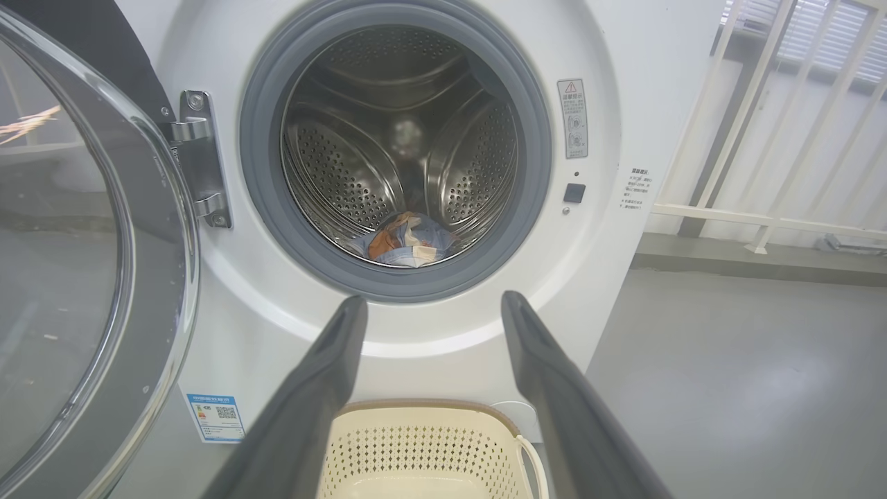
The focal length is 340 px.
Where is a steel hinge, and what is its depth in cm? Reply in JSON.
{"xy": [200, 159], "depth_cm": 32.9}
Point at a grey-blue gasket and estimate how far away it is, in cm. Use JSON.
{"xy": [267, 138], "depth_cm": 34.1}
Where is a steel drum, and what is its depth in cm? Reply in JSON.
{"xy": [402, 138], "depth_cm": 68.3}
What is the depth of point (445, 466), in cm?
54.6
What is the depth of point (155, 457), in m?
0.513
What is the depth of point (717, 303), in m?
1.183
